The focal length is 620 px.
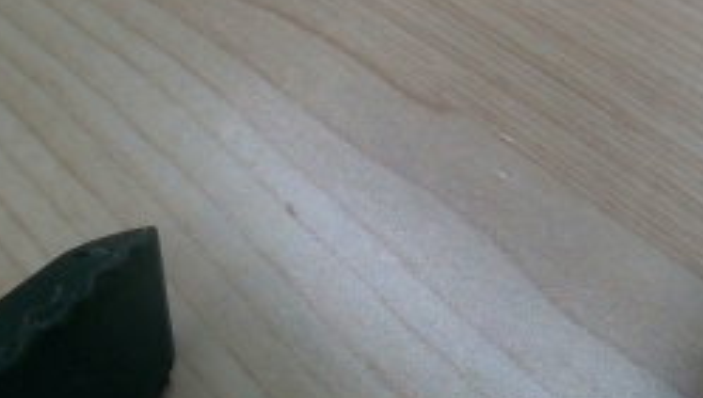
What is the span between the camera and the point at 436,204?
0.368ft

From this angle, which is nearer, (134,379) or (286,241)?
(134,379)

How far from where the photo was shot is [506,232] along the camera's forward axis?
10.8cm

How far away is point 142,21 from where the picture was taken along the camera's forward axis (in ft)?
0.462

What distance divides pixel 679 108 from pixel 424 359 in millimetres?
71

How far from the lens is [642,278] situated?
0.101 metres

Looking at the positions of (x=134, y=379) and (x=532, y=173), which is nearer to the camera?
(x=134, y=379)

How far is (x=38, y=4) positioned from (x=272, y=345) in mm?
99

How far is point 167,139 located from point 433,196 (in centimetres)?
5.3

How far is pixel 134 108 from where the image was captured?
129 mm

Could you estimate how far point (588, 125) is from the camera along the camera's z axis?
11.7 cm

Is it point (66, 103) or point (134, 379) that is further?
point (66, 103)

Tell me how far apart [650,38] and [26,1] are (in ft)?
0.455

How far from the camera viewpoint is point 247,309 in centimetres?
10.7

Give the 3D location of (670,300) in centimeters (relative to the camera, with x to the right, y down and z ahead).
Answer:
(5.4, 1.7, 9.9)

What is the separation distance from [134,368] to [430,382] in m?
0.045

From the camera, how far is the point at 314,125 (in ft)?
0.404

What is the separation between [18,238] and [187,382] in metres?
0.044

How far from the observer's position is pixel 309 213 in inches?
4.50

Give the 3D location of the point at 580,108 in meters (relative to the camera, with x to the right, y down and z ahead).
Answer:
(0.046, -0.018, 0.119)

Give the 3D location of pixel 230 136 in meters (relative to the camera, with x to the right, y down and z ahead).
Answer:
(-0.023, -0.012, 0.124)
